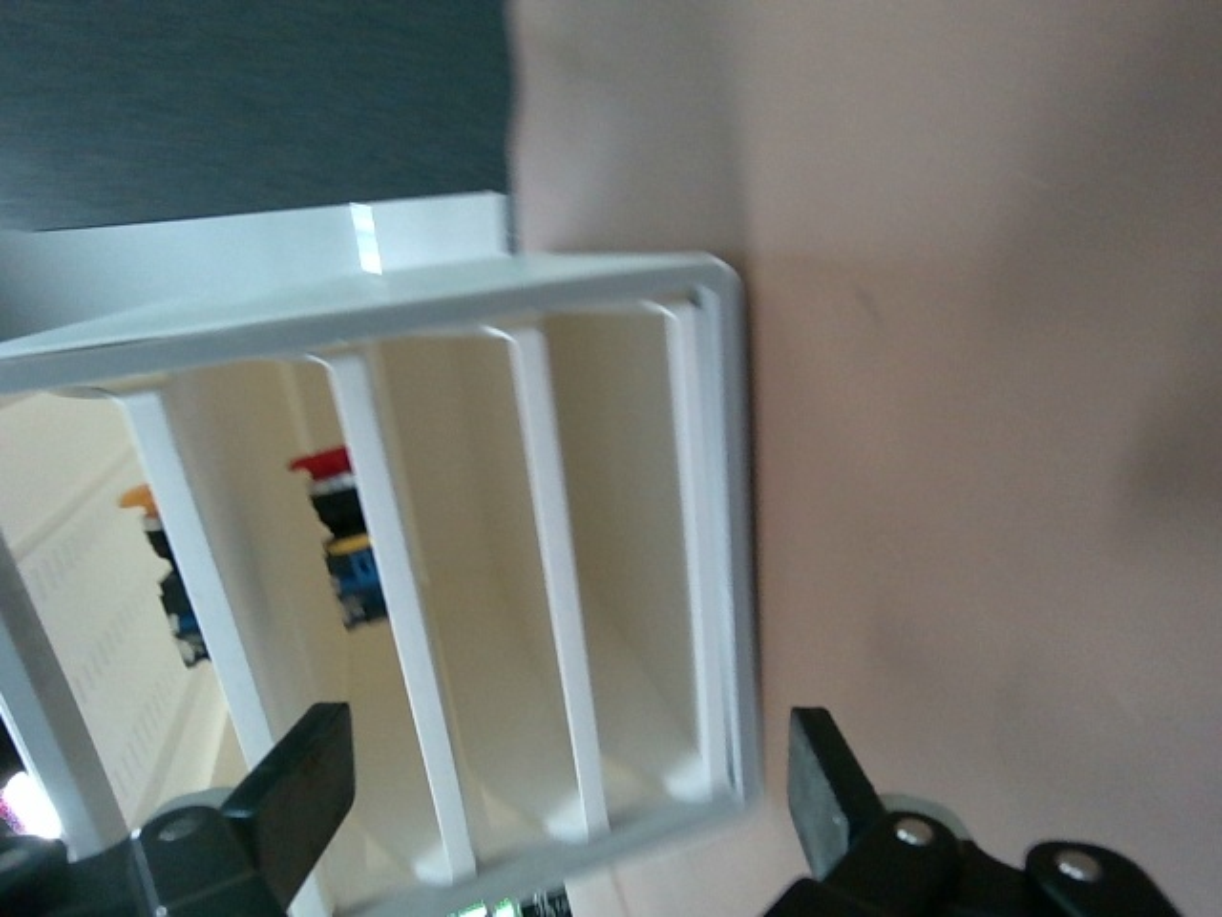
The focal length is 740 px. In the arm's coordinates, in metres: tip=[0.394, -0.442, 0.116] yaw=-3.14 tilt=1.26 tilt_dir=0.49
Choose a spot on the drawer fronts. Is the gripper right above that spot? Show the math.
Drawer fronts: at (554, 574)
Spot straight below the gripper: (998, 606)
Offset right in the picture: about -0.131 m
Offset up in the picture: about -0.062 m (measured parallel to the ground, though from here the point appears above the landing spot)
Picture right, in the arm's axes = (cos(yaw), sin(yaw)) = (cos(-3.14), sin(-3.14)) = (-1.000, -0.002)
Picture up, in the arm's axes = (-sin(yaw), cos(yaw)) = (0.002, -1.000)
Move = offset right * picture right + offset up * picture up = -0.131 * (-1.000, -0.002) + (-0.062) * (0.002, -1.000) = (0.131, 0.062) m
New position = tip + move = (0.394, -0.442) + (0.131, 0.062) = (0.525, -0.380) m
Length of the move = sqrt(0.131^2 + 0.062^2) = 0.145 m
Lined up (within 0.02 m)? 0.145 >= 0.02, so no
